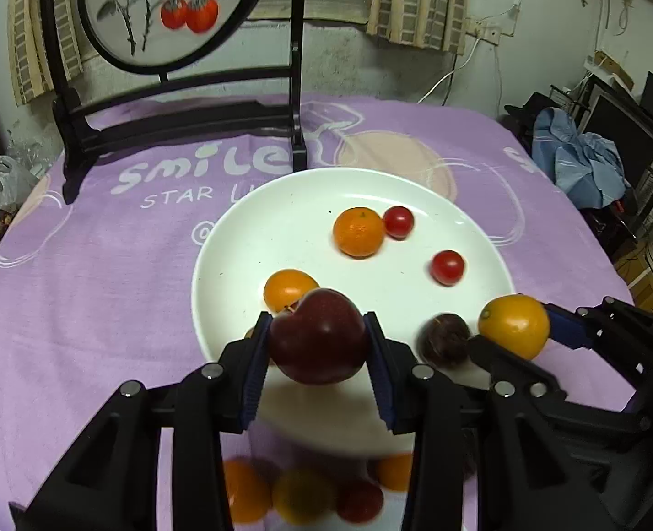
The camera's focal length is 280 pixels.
Is there a small orange in this image? (yes/no)
Yes.
At which pixel can you see a tangerine, and how far away, in centimeters? If something is missing from the image, reply "missing".
(358, 232), 22 centimetres
Where in the image do you see a dark red apple, and how far from the camera (in centimeters)? If something is missing from the image, reply "missing".
(319, 338), 10 centimetres
Any white plate in view? (yes/no)
Yes.
i need the depth for pixel (202, 184)
Round it.
28 centimetres.
